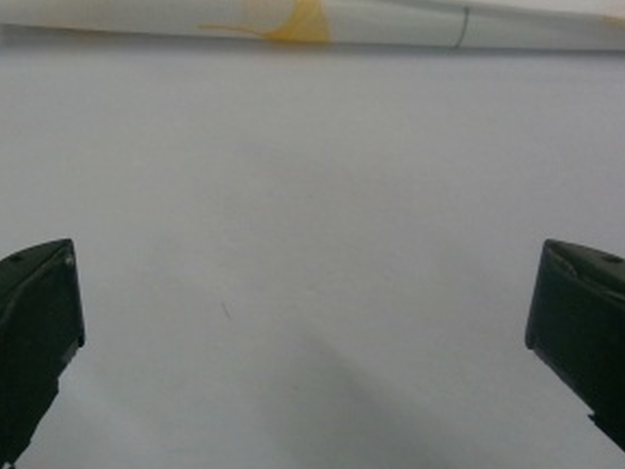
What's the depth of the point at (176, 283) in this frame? The point at (176, 283) appears at a camera distance of 158 mm.
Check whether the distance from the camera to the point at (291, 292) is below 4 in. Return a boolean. false
